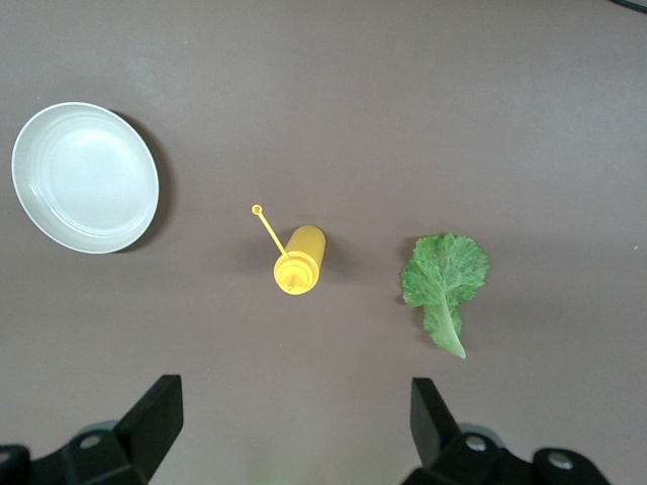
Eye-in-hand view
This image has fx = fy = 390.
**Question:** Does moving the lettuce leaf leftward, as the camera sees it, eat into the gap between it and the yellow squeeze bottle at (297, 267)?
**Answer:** Yes.

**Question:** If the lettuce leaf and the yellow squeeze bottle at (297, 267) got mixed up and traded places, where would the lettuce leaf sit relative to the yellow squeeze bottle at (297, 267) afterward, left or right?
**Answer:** Left.

